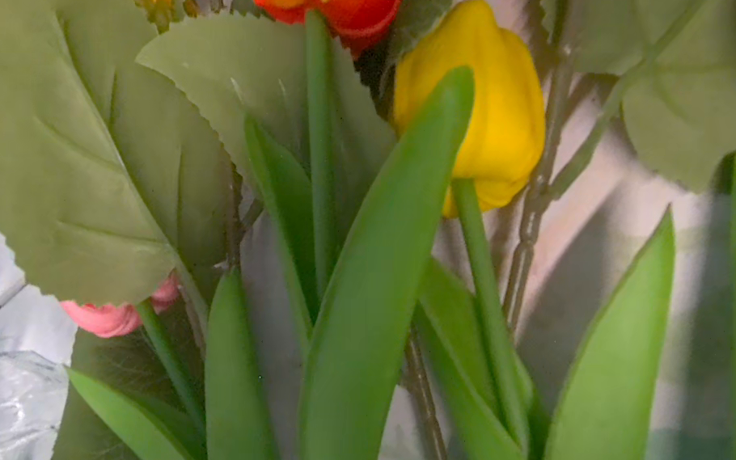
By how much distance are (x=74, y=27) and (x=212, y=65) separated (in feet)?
0.107

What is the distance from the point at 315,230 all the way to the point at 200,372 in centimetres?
6.0

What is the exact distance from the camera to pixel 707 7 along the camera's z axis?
0.110 metres

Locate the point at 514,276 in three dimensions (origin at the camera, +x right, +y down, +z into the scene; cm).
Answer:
(3.4, 1.1, 12.7)

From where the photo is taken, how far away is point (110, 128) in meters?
0.142

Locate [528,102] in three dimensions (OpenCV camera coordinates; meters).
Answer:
(0.034, -0.024, 0.116)

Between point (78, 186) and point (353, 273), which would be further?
point (78, 186)

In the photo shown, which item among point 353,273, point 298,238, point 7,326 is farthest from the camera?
point 7,326

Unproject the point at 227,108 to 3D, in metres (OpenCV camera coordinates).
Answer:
(-0.035, -0.028, 0.142)

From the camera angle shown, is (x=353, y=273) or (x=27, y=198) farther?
(x=27, y=198)

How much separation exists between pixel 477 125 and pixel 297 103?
0.051m

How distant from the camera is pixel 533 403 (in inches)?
4.62

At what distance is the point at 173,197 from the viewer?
0.501 feet

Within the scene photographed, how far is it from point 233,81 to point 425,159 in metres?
0.065

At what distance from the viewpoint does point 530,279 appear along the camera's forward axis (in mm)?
129

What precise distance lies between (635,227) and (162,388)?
0.132 m

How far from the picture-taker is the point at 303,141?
14.1 cm

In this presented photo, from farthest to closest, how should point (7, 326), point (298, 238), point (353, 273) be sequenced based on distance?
point (7, 326) > point (298, 238) > point (353, 273)

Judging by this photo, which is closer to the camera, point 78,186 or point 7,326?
point 78,186

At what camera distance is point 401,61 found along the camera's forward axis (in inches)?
4.83

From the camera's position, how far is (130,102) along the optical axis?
0.146m

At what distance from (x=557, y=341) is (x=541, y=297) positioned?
0.010 metres

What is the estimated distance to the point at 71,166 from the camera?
0.137 m
